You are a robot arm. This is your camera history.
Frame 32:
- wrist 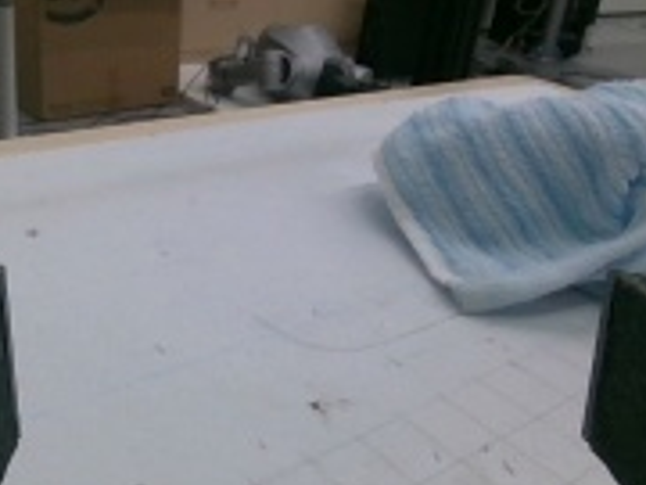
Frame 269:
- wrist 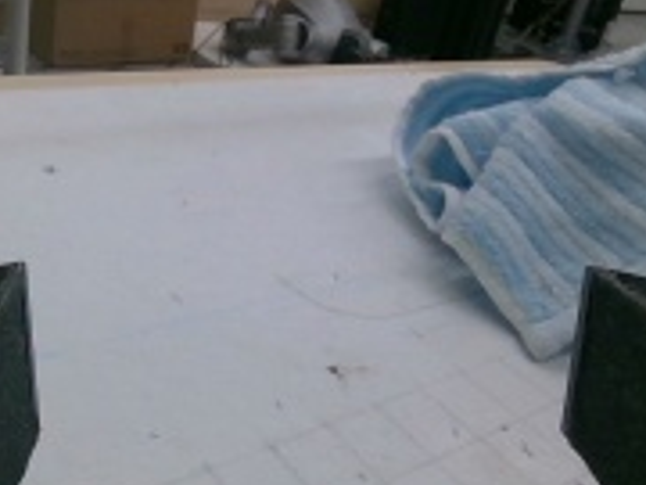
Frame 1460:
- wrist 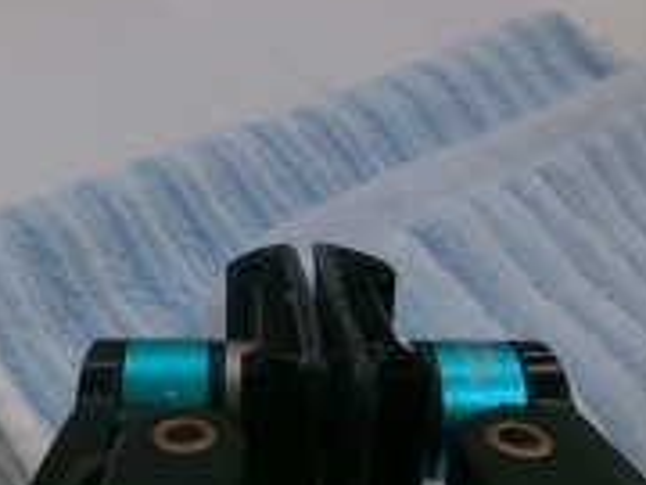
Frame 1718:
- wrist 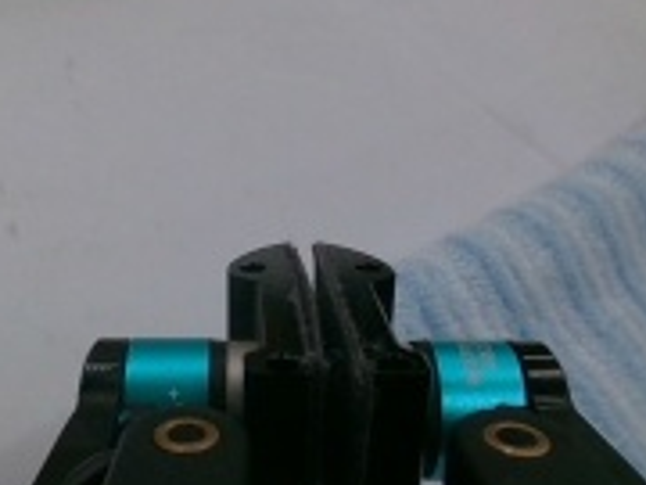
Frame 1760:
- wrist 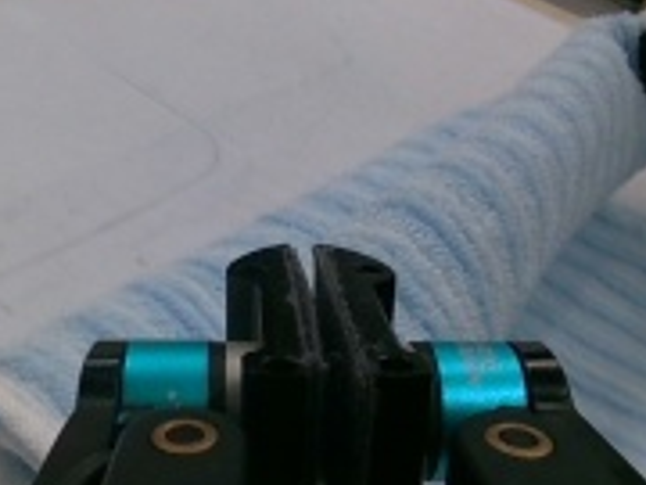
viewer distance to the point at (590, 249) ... 312 millimeters.
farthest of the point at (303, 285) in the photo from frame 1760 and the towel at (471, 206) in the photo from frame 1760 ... The towel at (471, 206) in the photo from frame 1760.
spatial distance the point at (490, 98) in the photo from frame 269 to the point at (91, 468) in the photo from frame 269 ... 255 millimeters.
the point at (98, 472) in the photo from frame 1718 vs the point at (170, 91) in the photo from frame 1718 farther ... The point at (170, 91) in the photo from frame 1718.
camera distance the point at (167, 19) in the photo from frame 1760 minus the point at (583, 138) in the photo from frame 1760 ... 143 millimeters.
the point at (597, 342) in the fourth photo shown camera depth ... 191 millimeters.
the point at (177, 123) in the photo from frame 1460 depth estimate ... 234 millimeters.
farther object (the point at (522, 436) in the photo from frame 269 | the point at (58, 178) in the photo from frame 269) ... The point at (58, 178) in the photo from frame 269.
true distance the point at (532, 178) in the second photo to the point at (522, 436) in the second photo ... 120 millimeters.
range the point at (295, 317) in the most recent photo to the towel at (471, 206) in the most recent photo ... 112 millimeters.
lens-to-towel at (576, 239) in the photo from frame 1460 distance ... 201 millimeters.
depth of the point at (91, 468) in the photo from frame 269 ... 178 millimeters.
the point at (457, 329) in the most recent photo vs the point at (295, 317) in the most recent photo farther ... The point at (457, 329) in the most recent photo.
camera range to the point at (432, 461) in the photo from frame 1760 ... 82 millimeters.
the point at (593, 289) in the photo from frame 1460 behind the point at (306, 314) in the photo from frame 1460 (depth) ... 101 millimeters.
